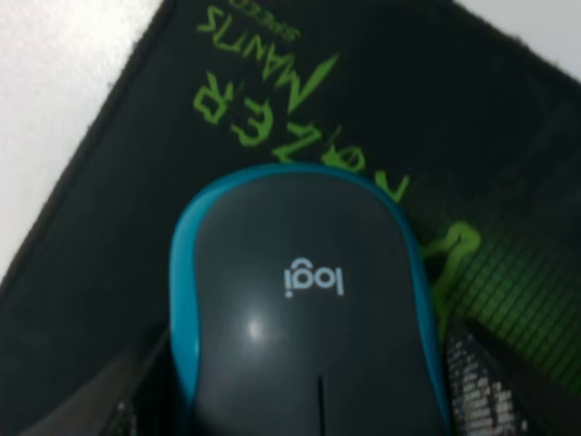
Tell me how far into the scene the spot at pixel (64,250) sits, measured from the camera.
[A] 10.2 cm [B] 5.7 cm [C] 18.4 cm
[C] 18.4 cm
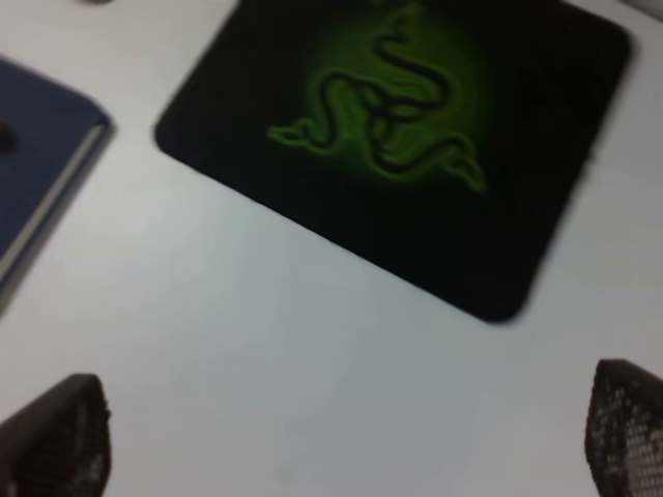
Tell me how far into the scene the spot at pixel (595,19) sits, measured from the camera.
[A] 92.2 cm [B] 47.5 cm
[B] 47.5 cm
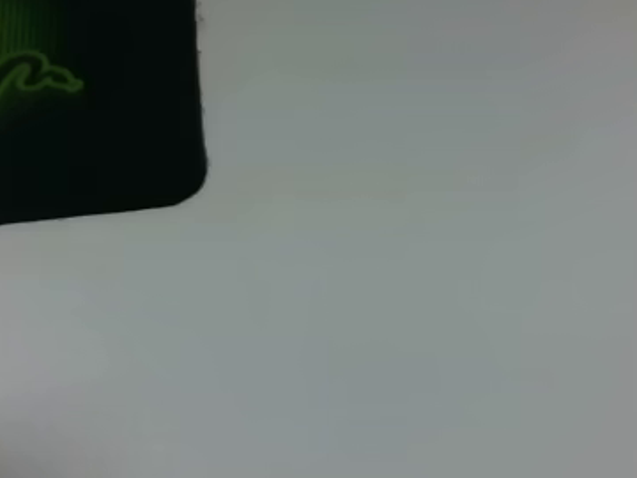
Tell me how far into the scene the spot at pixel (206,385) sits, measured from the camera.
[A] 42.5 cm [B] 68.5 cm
[A] 42.5 cm
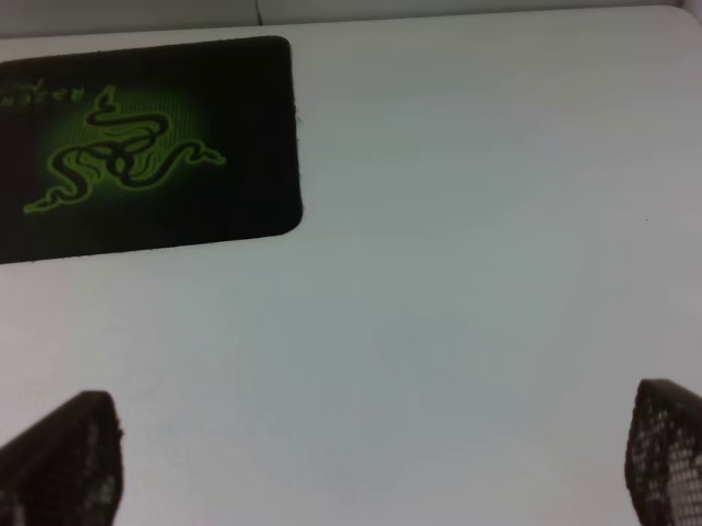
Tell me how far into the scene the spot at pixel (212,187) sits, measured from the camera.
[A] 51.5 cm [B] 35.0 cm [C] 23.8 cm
[A] 51.5 cm
